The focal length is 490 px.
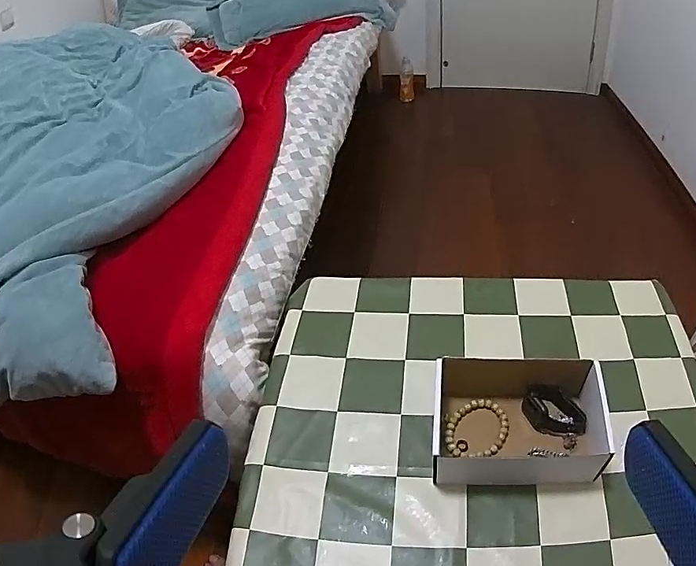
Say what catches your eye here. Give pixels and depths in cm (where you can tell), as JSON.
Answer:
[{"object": "bed", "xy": [121, 220], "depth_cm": 74.4}, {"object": "wooden bead bracelet", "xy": [477, 429]}, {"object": "small open cardboard box", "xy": [519, 433], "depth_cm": 51.0}]

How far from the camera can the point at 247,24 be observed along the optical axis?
1799mm

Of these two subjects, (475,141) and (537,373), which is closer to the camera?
(537,373)

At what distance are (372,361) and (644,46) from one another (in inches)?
77.78

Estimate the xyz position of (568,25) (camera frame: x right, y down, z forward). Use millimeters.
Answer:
(1069, -1323, 2008)

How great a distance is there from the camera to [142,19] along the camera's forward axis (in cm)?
205.4

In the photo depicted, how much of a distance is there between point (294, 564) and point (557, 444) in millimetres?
321

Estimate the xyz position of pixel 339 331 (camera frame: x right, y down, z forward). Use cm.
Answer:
(-1.2, 6.7, 66.1)

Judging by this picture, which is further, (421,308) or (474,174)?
(474,174)

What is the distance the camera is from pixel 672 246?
133.0 centimetres

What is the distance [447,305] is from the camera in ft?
2.202

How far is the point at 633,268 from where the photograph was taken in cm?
128.0

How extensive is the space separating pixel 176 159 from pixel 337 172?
1.032 meters

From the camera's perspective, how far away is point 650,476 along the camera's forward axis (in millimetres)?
87

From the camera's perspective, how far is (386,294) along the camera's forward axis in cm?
70.1

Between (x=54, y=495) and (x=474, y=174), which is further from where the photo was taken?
(x=474, y=174)

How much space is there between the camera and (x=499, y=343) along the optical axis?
610 mm

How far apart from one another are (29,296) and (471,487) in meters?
0.621
